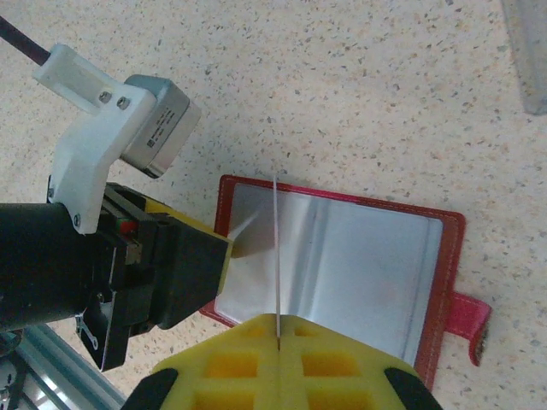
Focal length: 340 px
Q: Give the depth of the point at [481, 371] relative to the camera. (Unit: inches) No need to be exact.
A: 7 inches.
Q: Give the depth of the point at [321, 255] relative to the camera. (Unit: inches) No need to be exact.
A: 8 inches.
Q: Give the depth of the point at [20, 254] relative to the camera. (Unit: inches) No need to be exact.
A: 5 inches.
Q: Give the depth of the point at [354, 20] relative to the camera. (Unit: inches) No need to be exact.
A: 8 inches.
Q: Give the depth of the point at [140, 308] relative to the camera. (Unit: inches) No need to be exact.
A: 6 inches.
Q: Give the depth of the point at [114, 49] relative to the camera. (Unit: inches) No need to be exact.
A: 12 inches.
